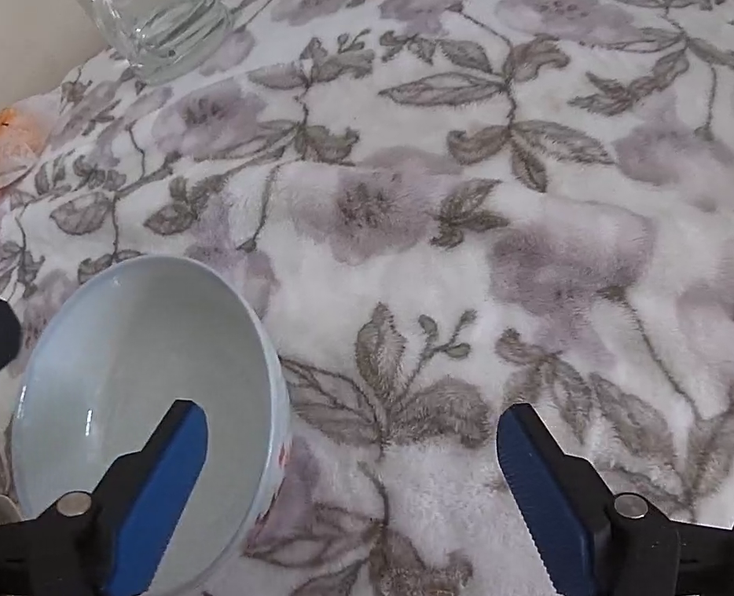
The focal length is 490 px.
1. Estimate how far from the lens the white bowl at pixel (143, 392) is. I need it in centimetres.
Somewhere near 16.7 cm.
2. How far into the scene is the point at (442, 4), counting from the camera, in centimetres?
Somewhere near 24.3 cm.
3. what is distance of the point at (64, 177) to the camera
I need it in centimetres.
It's about 28.1 cm away.
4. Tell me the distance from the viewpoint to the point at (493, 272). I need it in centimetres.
The camera is 17.1 cm from the point at (493, 272).
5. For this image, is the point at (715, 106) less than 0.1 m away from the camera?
no
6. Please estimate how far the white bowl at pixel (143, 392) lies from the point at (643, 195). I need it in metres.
Just about 0.207 m.
